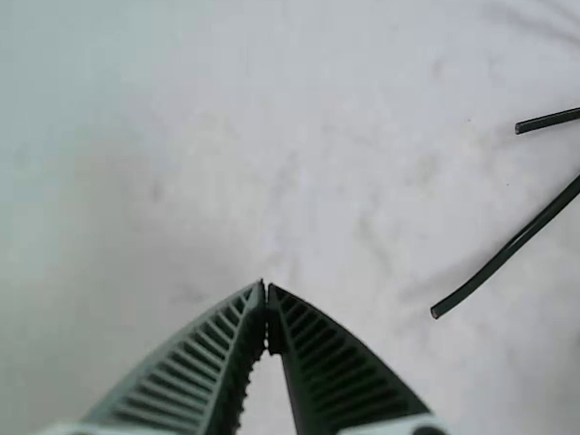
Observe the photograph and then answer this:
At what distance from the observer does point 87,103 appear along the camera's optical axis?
0.623ft

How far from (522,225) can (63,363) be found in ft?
0.59

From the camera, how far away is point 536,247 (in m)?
0.16

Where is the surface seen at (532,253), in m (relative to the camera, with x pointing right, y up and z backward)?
(0.087, -0.013, -0.160)

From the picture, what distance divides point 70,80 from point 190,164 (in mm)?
70

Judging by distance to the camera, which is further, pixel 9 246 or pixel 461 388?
pixel 9 246

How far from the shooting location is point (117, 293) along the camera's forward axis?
6.71 inches

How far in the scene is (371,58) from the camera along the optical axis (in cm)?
18.2

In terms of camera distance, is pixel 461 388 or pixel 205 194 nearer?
pixel 461 388

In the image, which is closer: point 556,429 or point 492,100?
point 556,429

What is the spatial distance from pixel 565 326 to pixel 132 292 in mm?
157

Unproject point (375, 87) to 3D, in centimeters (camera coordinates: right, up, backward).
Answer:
(3.5, 5.3, -17.9)

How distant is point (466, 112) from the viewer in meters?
0.17

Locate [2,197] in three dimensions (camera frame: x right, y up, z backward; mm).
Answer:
(-122, 9, -184)

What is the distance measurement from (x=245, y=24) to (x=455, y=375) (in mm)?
162

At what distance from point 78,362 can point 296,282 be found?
88 millimetres

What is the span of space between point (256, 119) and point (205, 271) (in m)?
0.07

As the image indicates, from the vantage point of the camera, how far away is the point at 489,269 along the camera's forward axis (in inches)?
6.31

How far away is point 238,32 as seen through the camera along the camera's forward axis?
190mm

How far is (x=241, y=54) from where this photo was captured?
187 millimetres

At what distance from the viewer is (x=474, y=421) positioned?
0.15m
